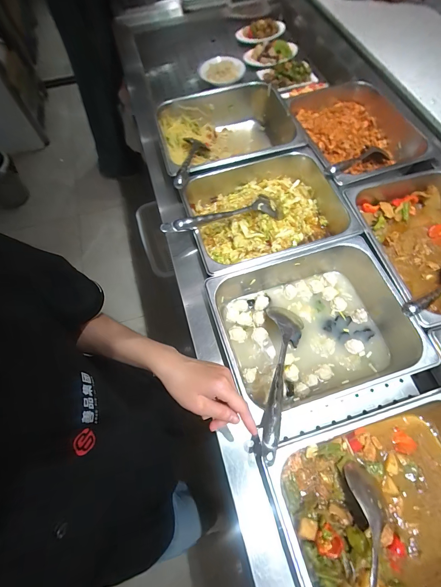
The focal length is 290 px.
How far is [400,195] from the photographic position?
2.145 feet

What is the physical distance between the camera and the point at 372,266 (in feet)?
1.744

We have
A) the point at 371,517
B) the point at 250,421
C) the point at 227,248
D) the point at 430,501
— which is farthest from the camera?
the point at 227,248

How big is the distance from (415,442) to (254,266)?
0.404 meters

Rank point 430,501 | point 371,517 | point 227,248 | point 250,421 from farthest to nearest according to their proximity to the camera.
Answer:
point 227,248 → point 430,501 → point 371,517 → point 250,421

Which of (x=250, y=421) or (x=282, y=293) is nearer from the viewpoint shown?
(x=250, y=421)

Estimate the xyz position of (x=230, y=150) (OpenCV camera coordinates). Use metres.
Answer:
(0.029, -0.399, 0.803)

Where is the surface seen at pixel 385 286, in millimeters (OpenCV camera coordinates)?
(308, -13, 538)

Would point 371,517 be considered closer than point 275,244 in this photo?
Yes

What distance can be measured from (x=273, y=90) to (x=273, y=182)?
26.6 centimetres

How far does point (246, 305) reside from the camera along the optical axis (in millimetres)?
589

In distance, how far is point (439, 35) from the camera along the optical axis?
800mm

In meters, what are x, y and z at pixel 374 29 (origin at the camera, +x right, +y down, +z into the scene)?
(0.459, -0.786, 0.858)

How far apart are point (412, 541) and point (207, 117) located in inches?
38.47

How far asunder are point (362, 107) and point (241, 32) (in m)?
0.574

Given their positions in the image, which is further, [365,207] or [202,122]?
[202,122]

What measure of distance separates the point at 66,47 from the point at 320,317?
248.4 cm

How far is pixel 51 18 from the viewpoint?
6.244 feet

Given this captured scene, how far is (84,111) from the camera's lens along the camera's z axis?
2.123 metres

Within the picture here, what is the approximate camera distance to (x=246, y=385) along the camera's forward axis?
520mm

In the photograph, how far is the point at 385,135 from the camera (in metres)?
0.766

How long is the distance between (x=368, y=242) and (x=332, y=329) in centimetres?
18.4

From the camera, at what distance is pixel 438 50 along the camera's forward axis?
0.806 m
